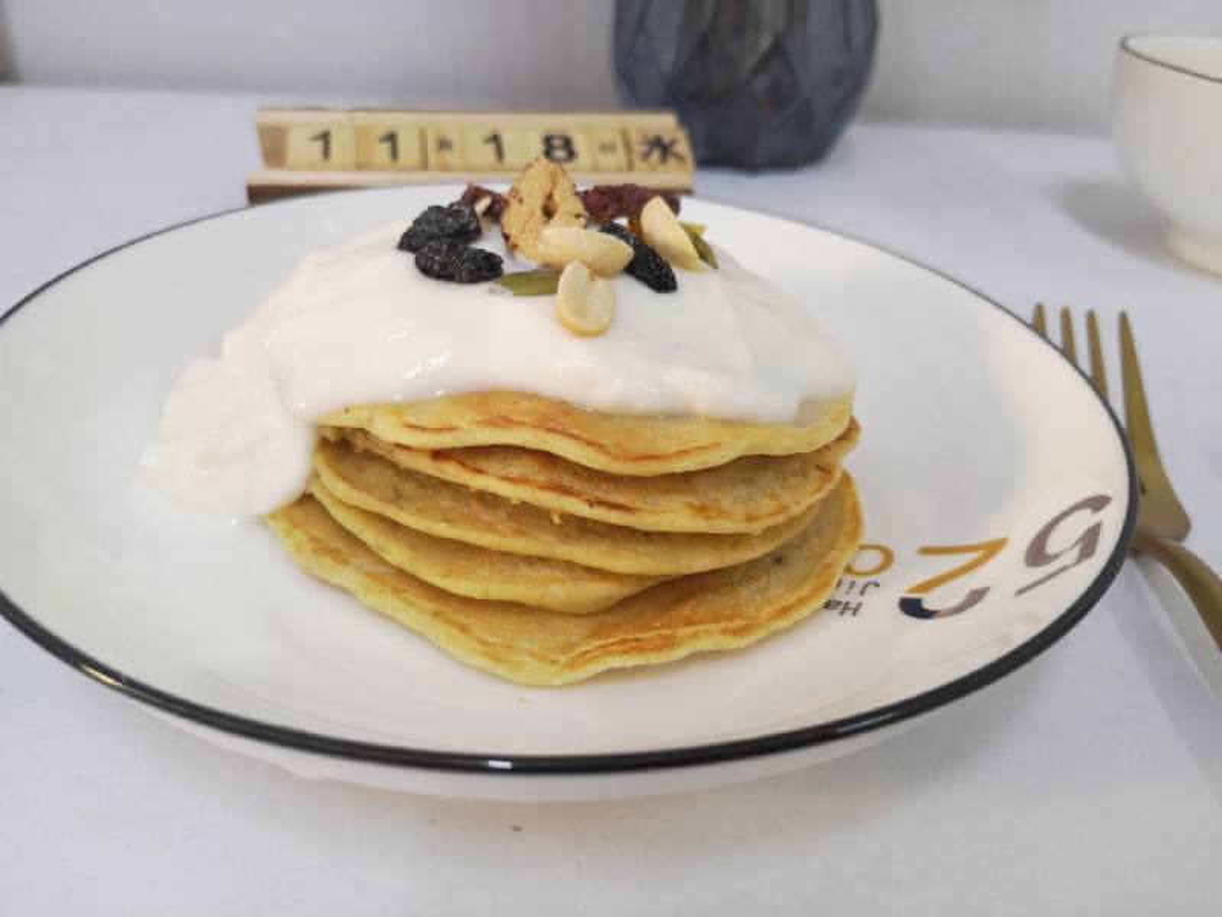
Query: How long is the white yogurt at column 460, row 352 in actual size in m? No need to be exact.
Result: It's 0.12 meters long.
Query: How long is the wooden date stand at column 463, row 149 in actual size in m? No need to be exact.
Result: It's 0.13 meters long.
Query: How long is the pancake stack at column 575, row 526 in actual size in m? No need to be exact.
Result: It's 0.11 meters long.
Query: Tell me how far it is between the white yogurt at column 460, row 352 and the pancake at column 593, row 635. (in m) No need to be exact.
Result: It comes to 0.06 meters.
Query: Determine the distance from the wooden date stand at column 463, row 149 to the pancake stack at column 575, row 526. (in m) No need to be exact.
Result: 0.21 meters or so.
